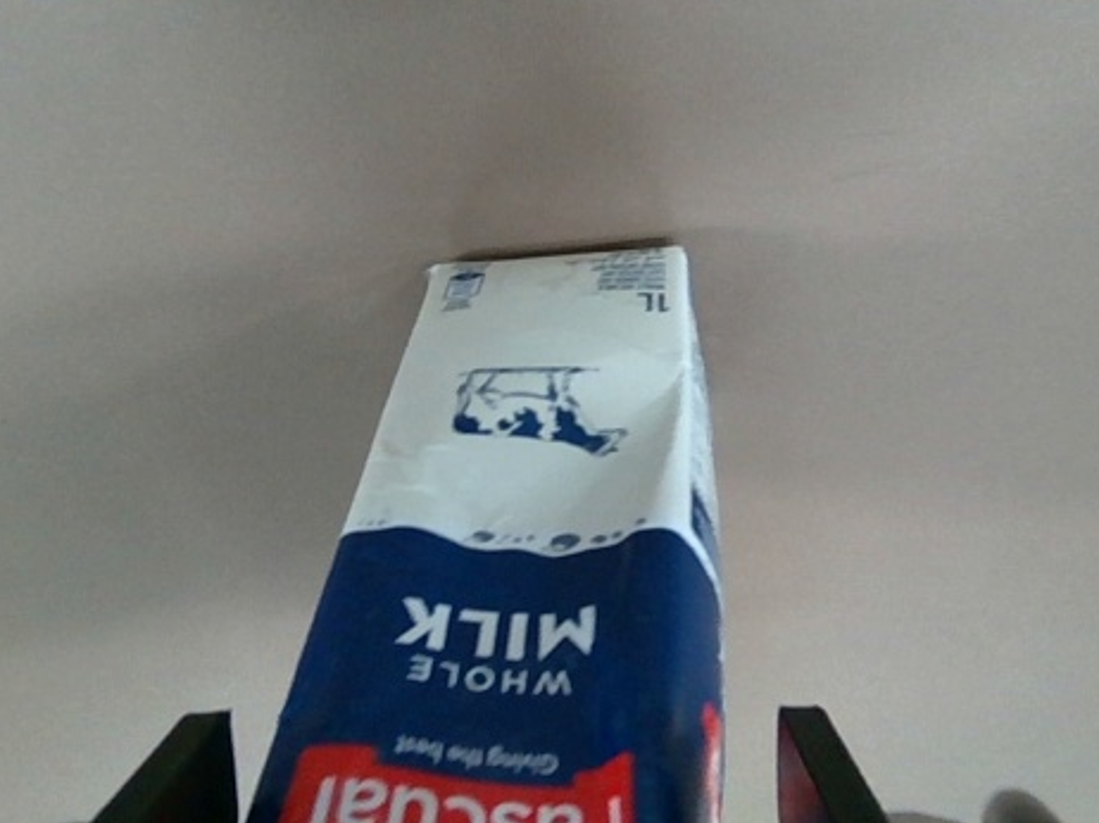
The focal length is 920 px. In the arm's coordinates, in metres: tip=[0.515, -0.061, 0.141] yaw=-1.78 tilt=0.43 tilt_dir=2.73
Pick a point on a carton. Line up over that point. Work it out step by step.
Carton: at (515, 602)
Going straight down, the gripper lands at: (568, 338)
Error right in the picture ~ 0.001 m
Error up in the picture ~ 0.019 m, ignoring height (the point only appears below the landing spot because of the viewpoint)
Picture right, in the arm's axes = (cos(yaw), sin(yaw)) = (cos(-1.78), sin(-1.78)) = (-0.208, -0.978)
Picture up, in the arm's axes = (-sin(yaw), cos(yaw)) = (0.978, -0.208)
Move = error right * picture right + error up * picture up = 0.001 * (-0.208, -0.978) + 0.019 * (0.978, -0.208) = (0.018, -0.005) m
New position = tip + move = (0.515, -0.061) + (0.018, -0.005) = (0.533, -0.066) m
Length of the move = sqrt(0.018**2 + (-0.005)**2) = 0.019 m
Lined up already (within 0.02 m)? 0.019 < 0.02, so yes
